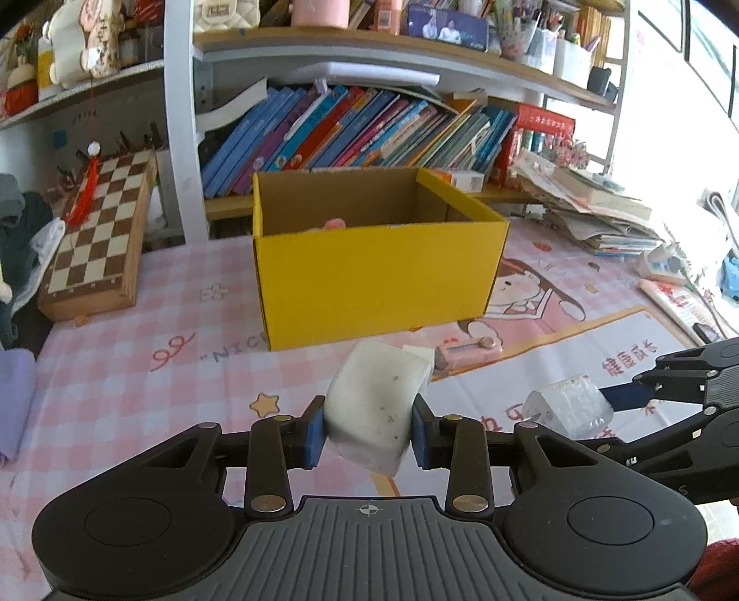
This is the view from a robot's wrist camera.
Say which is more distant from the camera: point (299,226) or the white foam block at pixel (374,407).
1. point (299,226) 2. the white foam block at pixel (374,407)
1. point (299,226)
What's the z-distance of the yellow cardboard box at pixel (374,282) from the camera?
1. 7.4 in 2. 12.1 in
2. 12.1 in
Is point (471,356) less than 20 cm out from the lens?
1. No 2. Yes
1. No
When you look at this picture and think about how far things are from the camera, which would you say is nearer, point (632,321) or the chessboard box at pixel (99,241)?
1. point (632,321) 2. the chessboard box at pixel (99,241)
2. the chessboard box at pixel (99,241)
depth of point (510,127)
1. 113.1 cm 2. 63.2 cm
2. 63.2 cm
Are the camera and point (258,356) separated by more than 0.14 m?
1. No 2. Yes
2. Yes
